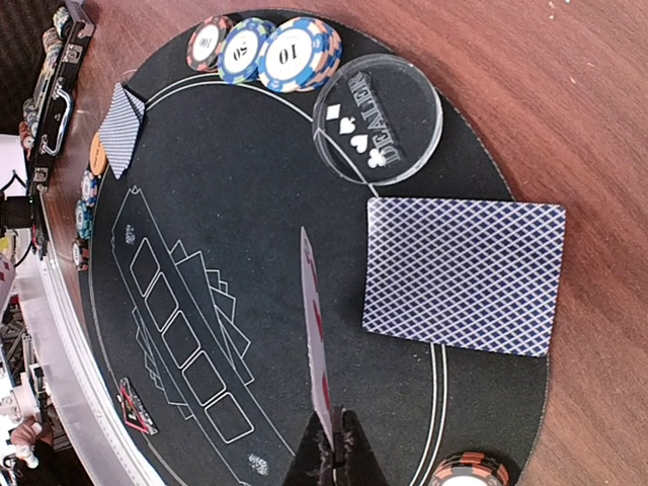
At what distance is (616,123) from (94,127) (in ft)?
1.484

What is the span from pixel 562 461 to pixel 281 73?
0.235 metres

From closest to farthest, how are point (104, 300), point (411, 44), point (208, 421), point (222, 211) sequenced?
point (411, 44) → point (222, 211) → point (208, 421) → point (104, 300)

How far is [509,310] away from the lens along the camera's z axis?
12.5 centimetres

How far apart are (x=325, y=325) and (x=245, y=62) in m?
0.150

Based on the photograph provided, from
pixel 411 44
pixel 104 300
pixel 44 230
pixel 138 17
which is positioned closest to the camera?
pixel 411 44

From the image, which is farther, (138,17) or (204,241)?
(138,17)

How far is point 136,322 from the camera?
0.281m

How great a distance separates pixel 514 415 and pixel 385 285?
8.8 cm

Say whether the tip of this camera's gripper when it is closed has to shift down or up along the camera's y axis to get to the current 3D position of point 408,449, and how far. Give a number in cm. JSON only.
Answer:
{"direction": "down", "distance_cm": 5.4}

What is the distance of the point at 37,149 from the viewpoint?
1.262 ft

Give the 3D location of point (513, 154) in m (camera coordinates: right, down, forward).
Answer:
(0.075, -0.035, 0.123)

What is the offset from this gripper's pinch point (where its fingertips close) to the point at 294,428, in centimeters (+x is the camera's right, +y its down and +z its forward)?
(-2.3, 6.2, 9.9)

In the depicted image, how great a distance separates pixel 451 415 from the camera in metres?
0.141

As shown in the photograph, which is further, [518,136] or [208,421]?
[208,421]

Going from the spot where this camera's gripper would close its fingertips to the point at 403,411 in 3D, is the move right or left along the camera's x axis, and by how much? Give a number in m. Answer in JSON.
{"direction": "right", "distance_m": 0.035}

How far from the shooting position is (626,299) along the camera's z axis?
0.334 feet

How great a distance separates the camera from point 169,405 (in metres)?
0.268

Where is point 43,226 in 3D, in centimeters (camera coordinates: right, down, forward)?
(-50.0, -2.5, 45.6)

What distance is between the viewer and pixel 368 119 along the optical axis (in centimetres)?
14.5

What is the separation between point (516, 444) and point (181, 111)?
28.9 cm

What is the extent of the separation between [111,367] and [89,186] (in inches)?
8.28

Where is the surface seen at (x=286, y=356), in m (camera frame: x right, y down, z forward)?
(-0.025, 0.067, 0.189)

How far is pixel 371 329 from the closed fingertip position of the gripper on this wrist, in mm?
68

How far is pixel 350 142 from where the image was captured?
152mm

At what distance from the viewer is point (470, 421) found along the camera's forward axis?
13.7 cm

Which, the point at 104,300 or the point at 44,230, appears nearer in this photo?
the point at 104,300
